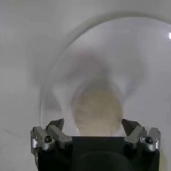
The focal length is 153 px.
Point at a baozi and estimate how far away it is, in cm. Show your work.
Pixel: (97, 111)
Endpoints: (73, 112), (122, 112)
Apparent span = 122 - 73 = 49 px
Physical span ~ 8.5 cm
Depth = focal length * physical span / apparent span = 153 * 8.5 / 49 = 26.5 cm
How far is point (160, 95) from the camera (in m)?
0.277
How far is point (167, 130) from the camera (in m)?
0.279
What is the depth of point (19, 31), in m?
0.255
